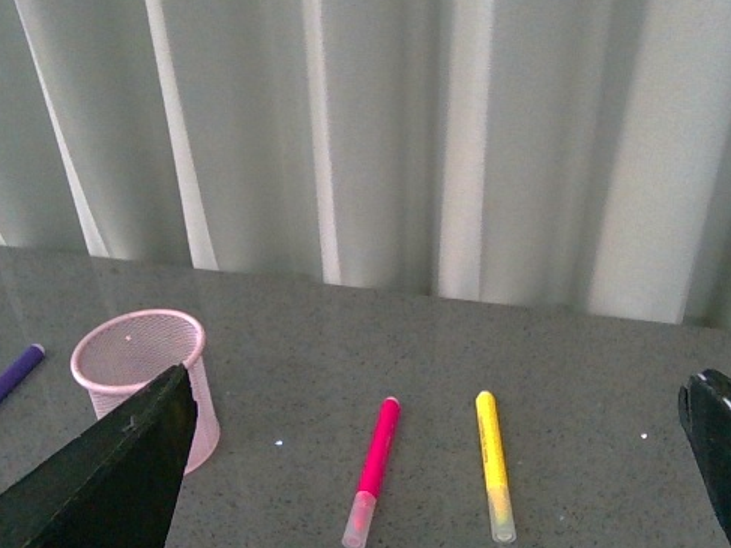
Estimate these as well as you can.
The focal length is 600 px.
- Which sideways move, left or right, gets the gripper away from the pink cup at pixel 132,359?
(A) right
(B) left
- A
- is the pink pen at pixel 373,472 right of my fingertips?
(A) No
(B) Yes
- A
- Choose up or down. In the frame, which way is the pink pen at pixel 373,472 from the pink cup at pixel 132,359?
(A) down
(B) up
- A
